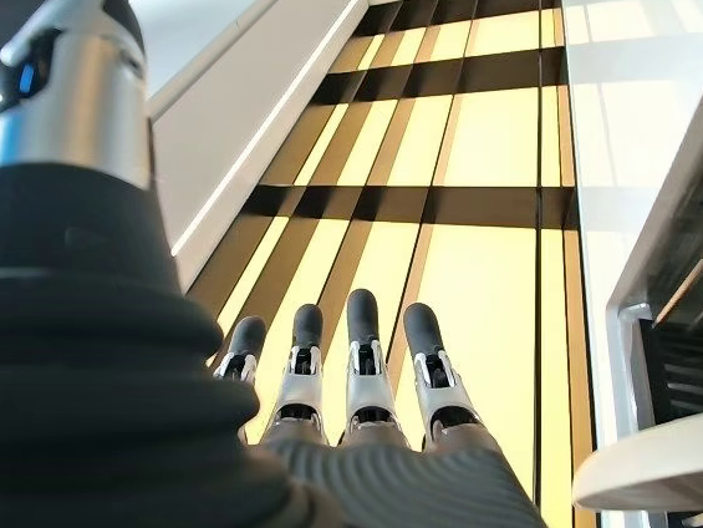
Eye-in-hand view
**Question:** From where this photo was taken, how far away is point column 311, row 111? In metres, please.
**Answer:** Approximately 1.300m.

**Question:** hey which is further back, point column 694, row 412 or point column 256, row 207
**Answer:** Point column 256, row 207.

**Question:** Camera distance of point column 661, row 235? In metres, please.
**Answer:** Approximately 0.426m.

